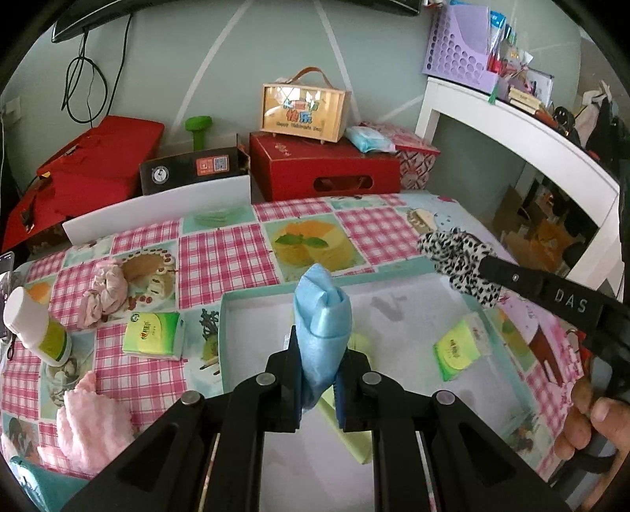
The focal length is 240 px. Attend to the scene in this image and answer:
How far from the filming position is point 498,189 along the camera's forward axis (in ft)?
3.775

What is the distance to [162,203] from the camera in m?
0.347

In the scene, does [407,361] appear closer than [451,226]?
Yes

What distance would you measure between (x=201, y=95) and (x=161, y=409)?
26.59 inches

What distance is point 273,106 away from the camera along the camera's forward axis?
0.478 meters

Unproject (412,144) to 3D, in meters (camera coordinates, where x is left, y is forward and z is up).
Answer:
(-0.278, 0.575, 0.356)

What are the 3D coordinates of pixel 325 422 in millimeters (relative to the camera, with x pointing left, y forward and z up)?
(-9, 179, -130)

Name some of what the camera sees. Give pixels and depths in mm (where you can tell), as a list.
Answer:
- light green cloth (356,444): 162 mm
- blue face mask (321,315): 70 mm
- pink fluffy cloth (92,425)
- white shelf (523,134)
- green tissue pack (153,335): 190 mm
- shallow teal-rimmed box (251,294): 235 mm

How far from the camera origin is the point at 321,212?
38.3 cm

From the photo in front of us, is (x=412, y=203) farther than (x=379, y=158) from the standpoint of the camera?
No

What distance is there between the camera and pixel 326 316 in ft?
0.228

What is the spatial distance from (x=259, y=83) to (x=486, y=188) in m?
1.320

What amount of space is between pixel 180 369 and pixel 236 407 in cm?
18.0

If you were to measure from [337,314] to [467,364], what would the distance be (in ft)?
0.623

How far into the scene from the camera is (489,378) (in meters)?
0.210

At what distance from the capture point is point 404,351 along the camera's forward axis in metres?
0.233

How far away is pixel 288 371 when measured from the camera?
8.1cm

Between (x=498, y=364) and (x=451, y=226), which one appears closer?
(x=498, y=364)
